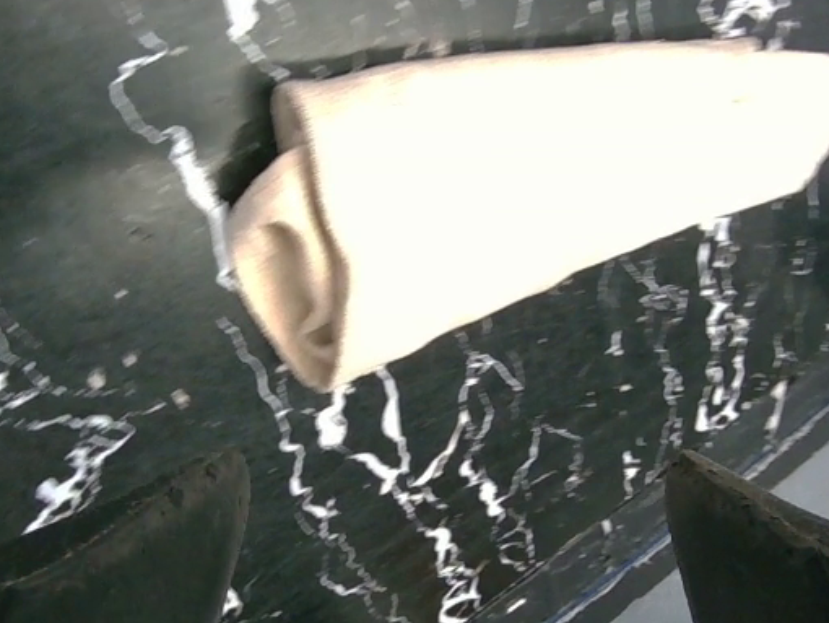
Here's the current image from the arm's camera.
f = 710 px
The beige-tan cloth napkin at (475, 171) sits 12 centimetres from the gripper's fingertips.
